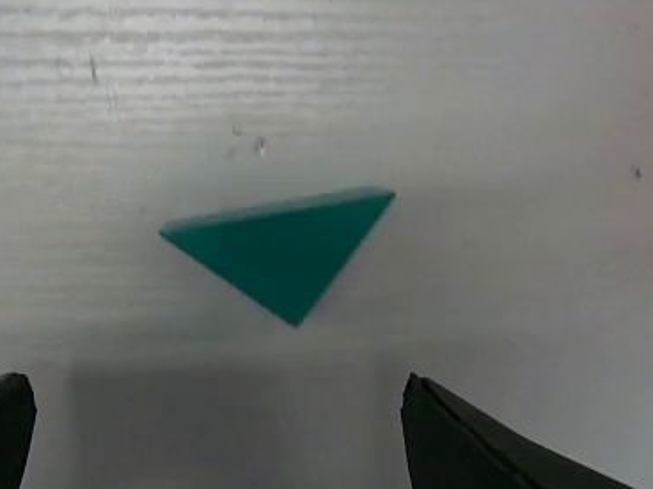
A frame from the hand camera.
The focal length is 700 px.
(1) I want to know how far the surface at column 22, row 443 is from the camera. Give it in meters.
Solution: Approximately 0.137 meters.
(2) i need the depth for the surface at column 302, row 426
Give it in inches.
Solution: The depth is 6.8 inches.
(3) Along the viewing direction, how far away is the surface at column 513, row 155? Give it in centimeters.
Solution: 17.2 centimeters from the camera.
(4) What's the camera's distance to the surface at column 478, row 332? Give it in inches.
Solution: 7.0 inches.
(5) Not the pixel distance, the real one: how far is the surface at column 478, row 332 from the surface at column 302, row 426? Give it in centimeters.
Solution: Approximately 5.0 centimeters.
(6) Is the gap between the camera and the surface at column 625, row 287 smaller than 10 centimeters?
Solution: No
